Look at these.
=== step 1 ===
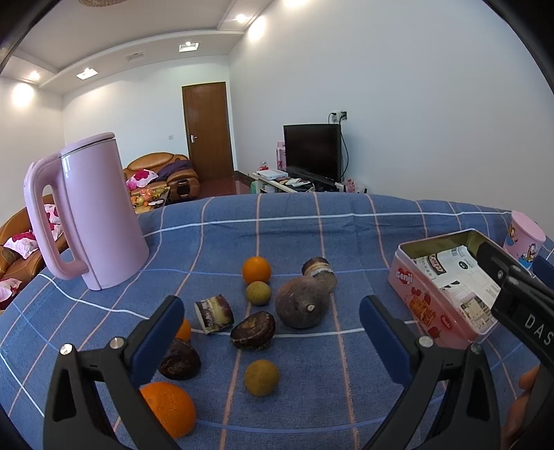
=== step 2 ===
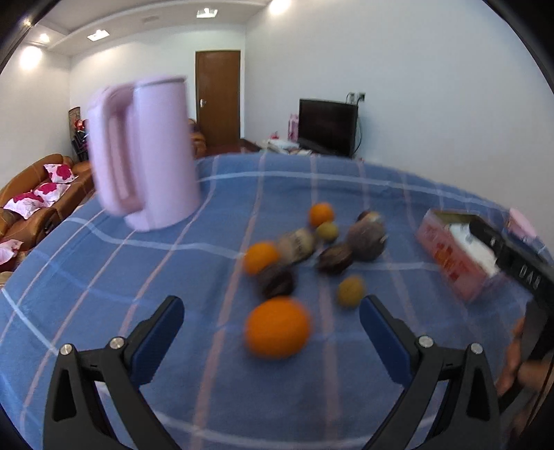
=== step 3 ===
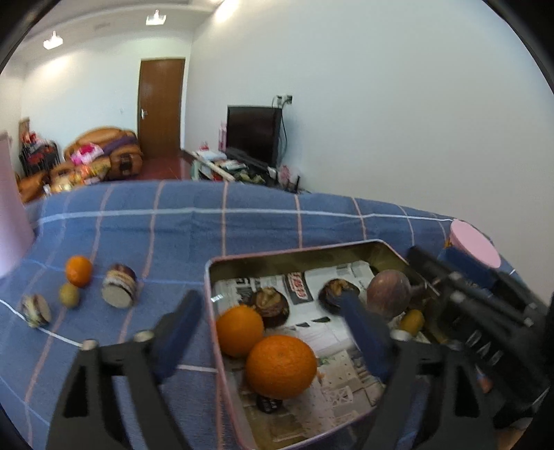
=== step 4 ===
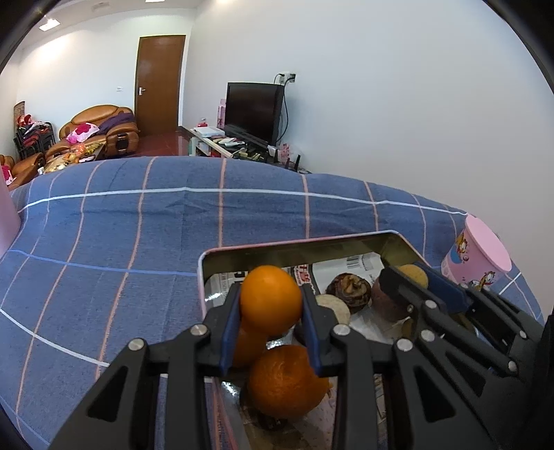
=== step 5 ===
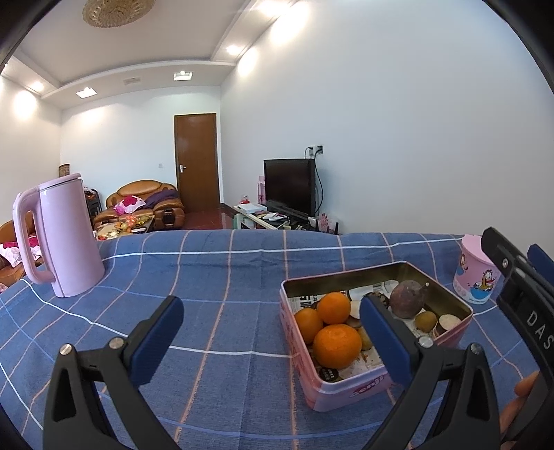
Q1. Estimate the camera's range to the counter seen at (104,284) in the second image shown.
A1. approx. 0.184 meters

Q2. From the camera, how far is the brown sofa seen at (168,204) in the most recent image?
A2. approx. 2.990 meters

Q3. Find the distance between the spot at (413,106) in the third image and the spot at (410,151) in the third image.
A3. approx. 0.236 meters

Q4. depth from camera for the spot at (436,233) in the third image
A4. approx. 0.278 meters

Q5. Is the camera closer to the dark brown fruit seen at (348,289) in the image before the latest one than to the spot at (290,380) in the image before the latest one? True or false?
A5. false

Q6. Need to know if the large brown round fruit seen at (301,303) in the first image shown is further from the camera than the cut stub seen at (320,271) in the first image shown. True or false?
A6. false

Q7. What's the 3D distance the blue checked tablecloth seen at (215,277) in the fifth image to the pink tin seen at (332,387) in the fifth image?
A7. approx. 0.247 meters

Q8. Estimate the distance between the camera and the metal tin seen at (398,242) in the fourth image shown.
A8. approx. 0.199 meters

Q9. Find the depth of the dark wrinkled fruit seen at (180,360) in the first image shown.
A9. approx. 0.135 meters

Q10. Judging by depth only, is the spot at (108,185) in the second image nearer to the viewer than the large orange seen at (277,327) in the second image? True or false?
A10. false

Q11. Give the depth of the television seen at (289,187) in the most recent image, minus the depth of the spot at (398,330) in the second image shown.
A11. 1.728 meters

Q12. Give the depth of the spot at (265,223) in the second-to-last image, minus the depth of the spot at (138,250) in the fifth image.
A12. -0.143 meters

